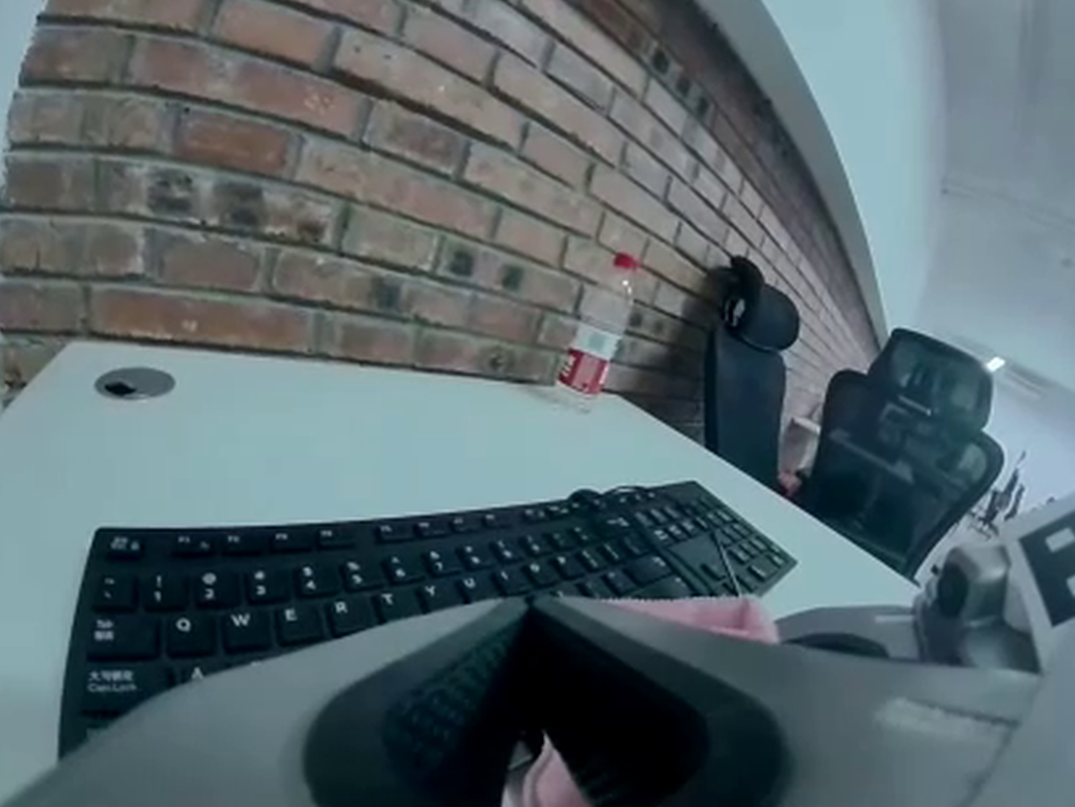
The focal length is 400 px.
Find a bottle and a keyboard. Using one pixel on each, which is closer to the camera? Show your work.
Bottle: at (579, 379), depth ≈ 52.6 cm
Keyboard: at (177, 605), depth ≈ 10.6 cm
Depths: 10.6 < 52.6
Closer: keyboard
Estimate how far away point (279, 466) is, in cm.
23.9
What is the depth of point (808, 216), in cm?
95.9
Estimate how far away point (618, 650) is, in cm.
7.6
